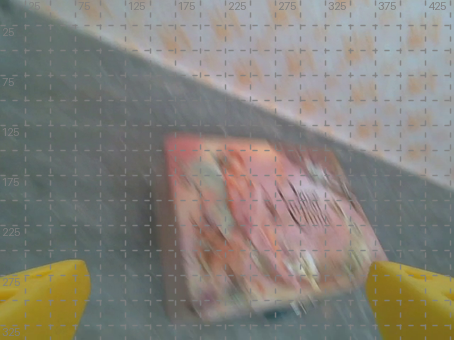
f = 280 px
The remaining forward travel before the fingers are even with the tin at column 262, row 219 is 16.5 centimeters.
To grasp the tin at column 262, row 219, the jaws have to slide right.
